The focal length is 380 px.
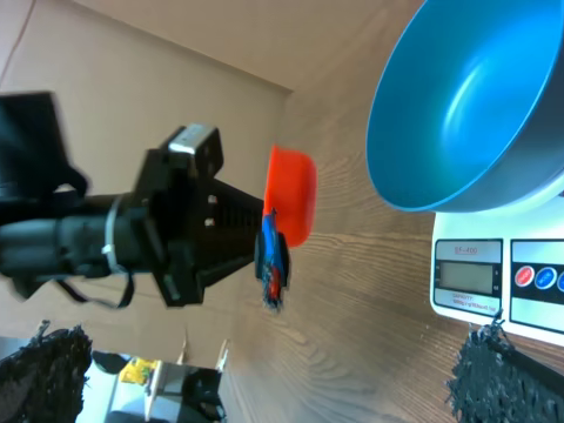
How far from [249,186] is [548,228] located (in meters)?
0.828

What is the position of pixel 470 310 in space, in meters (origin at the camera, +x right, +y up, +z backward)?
(0.143, -0.075, -0.290)

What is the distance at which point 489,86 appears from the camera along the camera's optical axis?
0.955 ft

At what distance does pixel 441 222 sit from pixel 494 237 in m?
0.058

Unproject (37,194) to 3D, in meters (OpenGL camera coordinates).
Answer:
(-0.155, 0.011, -0.238)

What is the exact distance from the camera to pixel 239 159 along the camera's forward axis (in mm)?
1021

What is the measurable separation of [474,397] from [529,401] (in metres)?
0.021

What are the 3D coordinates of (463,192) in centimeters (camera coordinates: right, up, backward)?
(9.8, 1.0, -20.6)

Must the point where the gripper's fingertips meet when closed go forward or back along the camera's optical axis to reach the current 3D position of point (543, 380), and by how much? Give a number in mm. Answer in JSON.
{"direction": "back", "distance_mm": 25}

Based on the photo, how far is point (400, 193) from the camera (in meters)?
0.286

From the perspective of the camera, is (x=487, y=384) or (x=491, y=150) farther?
(x=491, y=150)

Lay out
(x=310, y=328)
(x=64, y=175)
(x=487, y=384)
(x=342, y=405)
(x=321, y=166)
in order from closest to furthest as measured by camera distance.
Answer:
(x=487, y=384) < (x=64, y=175) < (x=342, y=405) < (x=310, y=328) < (x=321, y=166)

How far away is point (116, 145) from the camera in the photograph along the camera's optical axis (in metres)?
0.910

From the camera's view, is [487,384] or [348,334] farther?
[348,334]

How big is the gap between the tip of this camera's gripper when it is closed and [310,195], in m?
0.142

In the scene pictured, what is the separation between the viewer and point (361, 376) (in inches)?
16.77

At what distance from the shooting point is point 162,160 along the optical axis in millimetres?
249

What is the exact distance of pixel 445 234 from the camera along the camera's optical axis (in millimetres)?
324

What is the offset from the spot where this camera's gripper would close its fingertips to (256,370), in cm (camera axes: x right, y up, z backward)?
(-4.8, -27.8, -65.4)

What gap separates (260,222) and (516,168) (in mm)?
155

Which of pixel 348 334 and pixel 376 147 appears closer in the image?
pixel 376 147

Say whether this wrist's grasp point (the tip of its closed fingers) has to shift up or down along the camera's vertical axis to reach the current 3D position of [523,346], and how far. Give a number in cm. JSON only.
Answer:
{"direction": "down", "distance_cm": 5.7}

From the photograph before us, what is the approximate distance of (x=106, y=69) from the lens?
0.891 metres

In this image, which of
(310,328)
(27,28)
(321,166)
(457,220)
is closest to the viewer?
(457,220)

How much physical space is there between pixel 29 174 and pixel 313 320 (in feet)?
1.433

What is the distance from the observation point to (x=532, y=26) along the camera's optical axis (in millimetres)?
256

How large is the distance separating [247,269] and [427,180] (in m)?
0.728
